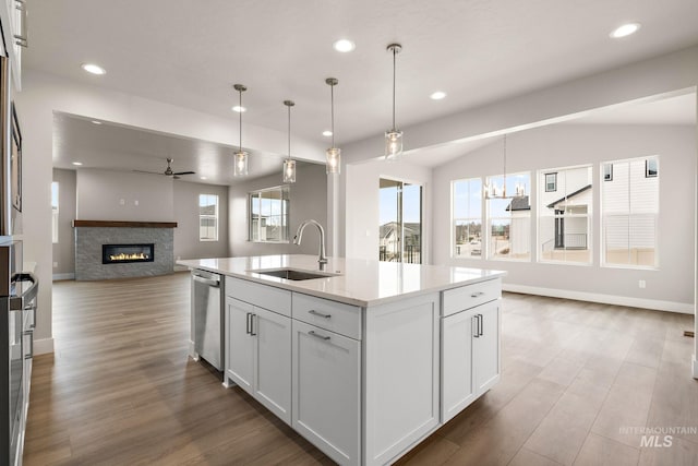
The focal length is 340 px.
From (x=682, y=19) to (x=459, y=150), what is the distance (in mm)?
4703

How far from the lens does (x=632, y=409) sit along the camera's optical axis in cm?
225

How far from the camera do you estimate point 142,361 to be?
9.85 ft

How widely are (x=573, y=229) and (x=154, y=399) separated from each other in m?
6.62

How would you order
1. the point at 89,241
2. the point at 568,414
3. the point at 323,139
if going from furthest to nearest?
the point at 89,241 → the point at 323,139 → the point at 568,414

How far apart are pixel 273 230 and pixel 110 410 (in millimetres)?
6612

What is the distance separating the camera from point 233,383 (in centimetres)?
255

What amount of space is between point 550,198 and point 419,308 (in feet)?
18.7

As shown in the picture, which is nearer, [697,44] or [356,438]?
[356,438]

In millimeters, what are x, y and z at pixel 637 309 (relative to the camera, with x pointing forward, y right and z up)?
(5125, 4324, -1144)

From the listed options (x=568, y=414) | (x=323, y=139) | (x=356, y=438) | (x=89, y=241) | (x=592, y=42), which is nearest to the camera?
(x=356, y=438)

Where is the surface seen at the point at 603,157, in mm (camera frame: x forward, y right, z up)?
(5566, 4146, 1225)

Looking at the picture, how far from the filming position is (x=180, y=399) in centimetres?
235

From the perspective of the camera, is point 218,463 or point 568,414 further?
point 568,414

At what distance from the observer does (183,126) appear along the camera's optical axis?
416 cm

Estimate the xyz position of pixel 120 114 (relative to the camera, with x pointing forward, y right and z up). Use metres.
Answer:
(3.70, -2.47, 1.29)

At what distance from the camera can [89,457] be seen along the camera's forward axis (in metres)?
1.76

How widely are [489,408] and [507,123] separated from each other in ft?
9.87

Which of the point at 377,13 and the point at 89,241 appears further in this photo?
the point at 89,241

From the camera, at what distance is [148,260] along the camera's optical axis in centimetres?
869

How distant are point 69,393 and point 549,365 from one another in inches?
149

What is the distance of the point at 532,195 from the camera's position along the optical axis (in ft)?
21.1

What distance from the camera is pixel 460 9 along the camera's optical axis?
7.60 feet
